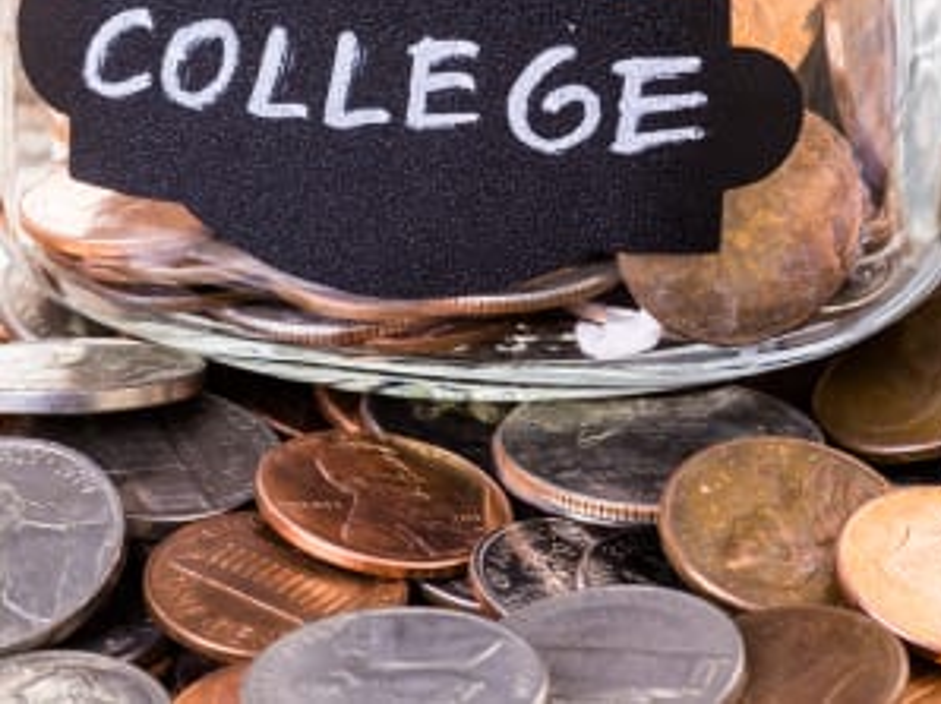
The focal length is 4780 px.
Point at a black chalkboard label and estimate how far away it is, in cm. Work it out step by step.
Position in the image: (399, 89)
Endpoints: (20, 33), (797, 134)
Apparent size = sqrt((797 - 20)**2 + (134 - 33)**2) = 784 px
Physical size ~ 6.0 cm
Depth = focal length * physical size / apparent size = 4780 * 6.0 / 784 = 36.6 cm
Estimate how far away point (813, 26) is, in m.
0.37
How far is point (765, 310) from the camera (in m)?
0.38
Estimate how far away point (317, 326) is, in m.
0.38
